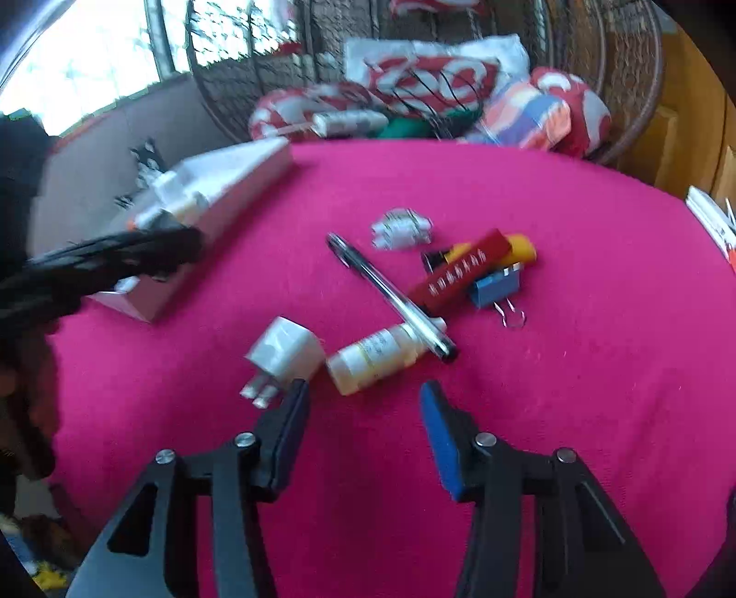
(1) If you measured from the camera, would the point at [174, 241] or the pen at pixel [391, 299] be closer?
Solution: The point at [174, 241].
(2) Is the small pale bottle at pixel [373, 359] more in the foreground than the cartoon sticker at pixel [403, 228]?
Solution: Yes.
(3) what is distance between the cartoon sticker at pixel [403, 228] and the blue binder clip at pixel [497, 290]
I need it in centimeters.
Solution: 8.0 centimeters.
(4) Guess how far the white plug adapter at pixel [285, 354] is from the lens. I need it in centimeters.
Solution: 12.1 centimeters.
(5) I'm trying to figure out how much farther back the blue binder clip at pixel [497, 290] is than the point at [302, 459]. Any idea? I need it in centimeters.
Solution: 3.3 centimeters.
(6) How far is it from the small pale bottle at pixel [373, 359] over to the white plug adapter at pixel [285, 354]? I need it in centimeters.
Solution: 3.9 centimeters.
